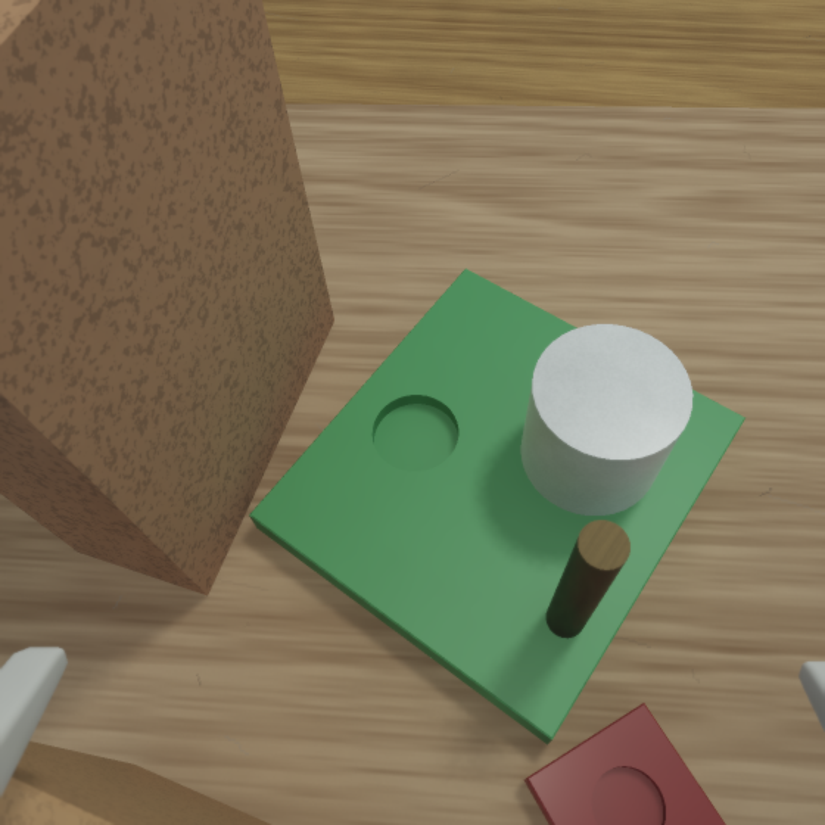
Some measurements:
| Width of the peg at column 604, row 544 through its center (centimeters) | 1.1 |
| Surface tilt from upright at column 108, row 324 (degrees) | 0 |
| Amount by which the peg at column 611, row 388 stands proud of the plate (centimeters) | 4.0 |
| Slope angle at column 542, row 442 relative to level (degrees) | 90 |
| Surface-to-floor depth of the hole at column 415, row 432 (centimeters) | 0.6 |
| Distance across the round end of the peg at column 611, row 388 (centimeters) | 4.3 |
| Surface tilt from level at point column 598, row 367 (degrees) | 0 |
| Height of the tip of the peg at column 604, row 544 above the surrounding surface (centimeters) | 6.3 |
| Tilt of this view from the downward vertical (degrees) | 29 |
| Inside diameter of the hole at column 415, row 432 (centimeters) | 2.8 |
